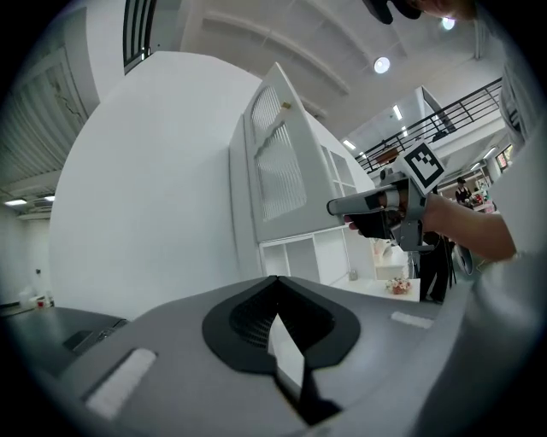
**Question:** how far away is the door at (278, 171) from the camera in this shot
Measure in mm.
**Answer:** 335

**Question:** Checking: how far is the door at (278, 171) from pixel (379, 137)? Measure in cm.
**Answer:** 672.6

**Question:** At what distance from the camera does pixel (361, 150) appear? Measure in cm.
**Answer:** 472.8

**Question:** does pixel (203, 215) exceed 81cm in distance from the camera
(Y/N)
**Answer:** N

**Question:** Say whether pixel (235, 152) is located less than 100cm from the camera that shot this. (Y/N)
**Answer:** Y

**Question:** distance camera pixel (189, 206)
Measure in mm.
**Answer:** 533

